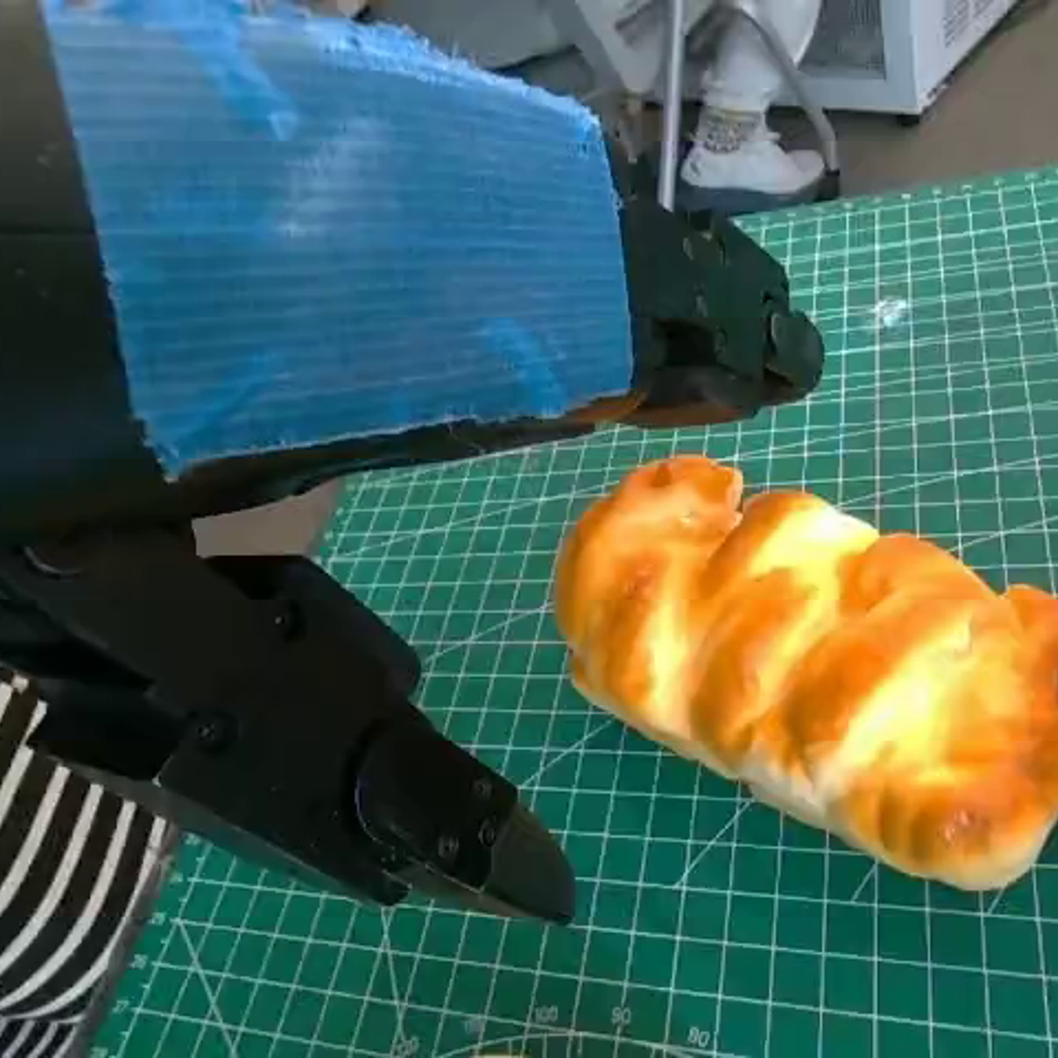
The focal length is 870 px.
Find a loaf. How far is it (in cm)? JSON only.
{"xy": [913, 710], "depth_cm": 15.4}
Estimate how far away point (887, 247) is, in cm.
28.8
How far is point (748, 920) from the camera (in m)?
0.177
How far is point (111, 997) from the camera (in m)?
0.210
